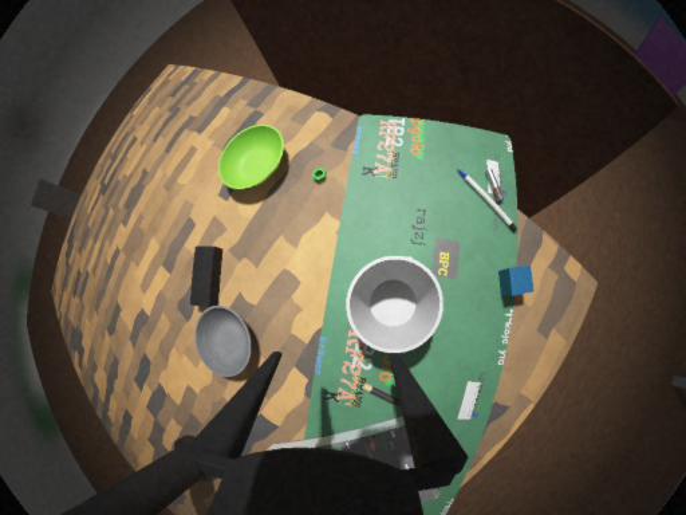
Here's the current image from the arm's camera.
Prompt: How far does the pen at <381, 394> lie from the point of view of this shot (m)?
Response: approx. 0.260m

Prompt: How far does the cup at <394, 303> lie from the point of view of this shot (m)?
Response: approx. 0.280m

Prompt: How far does the bowl at <223, 341> lie from the point of view of this shot (m)?
Response: approx. 0.310m

